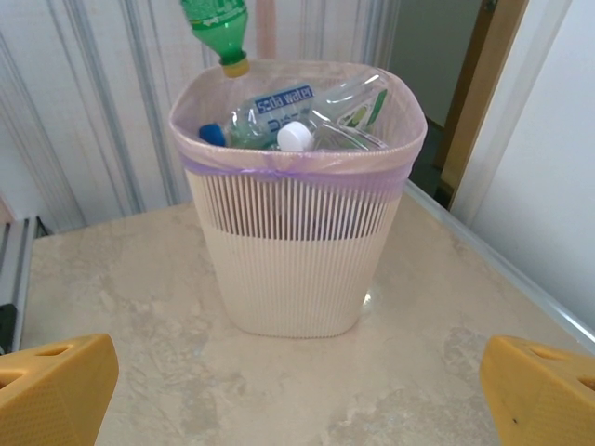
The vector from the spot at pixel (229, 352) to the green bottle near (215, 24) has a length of 39 cm.
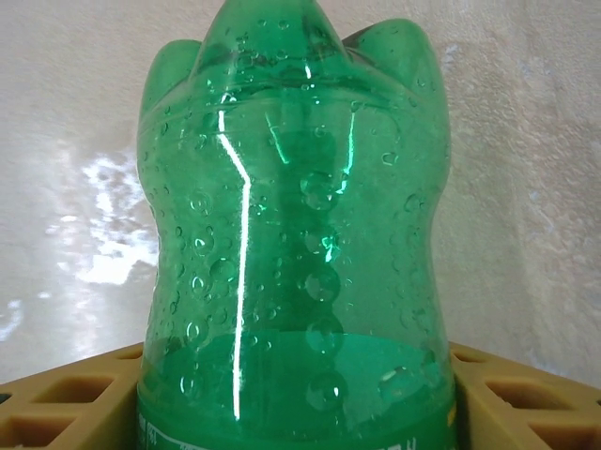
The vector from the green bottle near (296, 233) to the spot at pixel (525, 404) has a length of 6 cm.
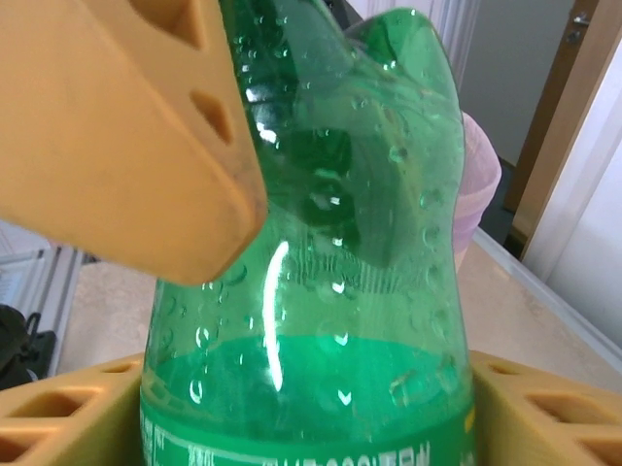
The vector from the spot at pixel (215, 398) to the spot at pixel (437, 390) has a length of 4 cm.
